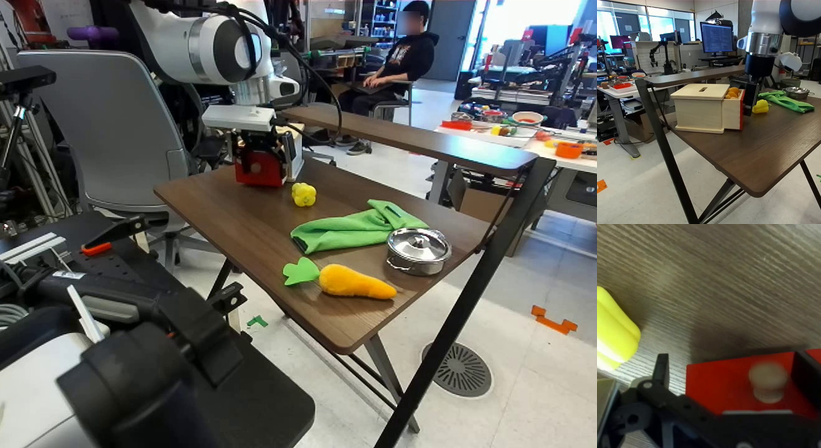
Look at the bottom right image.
Looking through the camera, the knob at (769, 381) is about 15.4 cm away.
The width of the knob at (769, 381) is 2.4 cm.
